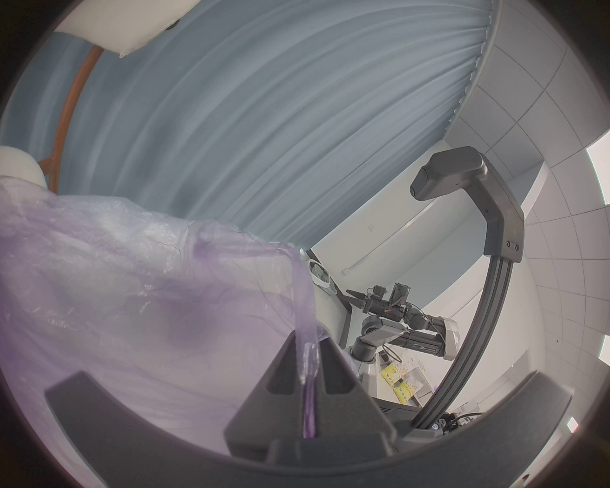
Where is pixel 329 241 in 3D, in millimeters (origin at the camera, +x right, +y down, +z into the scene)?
(341, -44, 2310)

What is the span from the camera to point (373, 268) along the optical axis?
83.85 inches

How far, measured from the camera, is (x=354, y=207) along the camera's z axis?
2051 mm

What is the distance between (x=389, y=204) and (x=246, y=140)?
202.2 cm

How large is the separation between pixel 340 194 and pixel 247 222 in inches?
33.38

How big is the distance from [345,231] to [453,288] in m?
1.51

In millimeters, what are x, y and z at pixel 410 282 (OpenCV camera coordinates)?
(1127, 410, 1566)

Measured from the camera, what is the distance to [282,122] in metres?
0.51

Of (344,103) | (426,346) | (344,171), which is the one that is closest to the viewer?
(426,346)

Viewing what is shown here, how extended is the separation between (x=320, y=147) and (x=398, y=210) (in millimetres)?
1695

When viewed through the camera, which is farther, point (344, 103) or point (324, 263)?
point (324, 263)

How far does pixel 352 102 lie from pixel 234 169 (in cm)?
60.6

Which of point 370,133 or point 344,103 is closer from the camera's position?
point 344,103

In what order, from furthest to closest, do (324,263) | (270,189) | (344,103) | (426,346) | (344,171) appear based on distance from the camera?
(324,263), (344,171), (270,189), (344,103), (426,346)

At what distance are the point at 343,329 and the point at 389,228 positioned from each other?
4.615 ft

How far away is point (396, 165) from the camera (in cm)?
155.6

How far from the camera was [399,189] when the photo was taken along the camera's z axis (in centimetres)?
195.6

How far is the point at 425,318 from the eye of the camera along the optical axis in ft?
1.38

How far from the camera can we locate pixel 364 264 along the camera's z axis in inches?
85.33

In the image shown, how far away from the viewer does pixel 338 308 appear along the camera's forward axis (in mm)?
1992

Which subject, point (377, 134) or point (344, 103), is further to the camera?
point (377, 134)

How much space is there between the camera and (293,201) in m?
1.06

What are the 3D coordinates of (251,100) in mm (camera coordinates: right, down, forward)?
(-182, -485, 429)
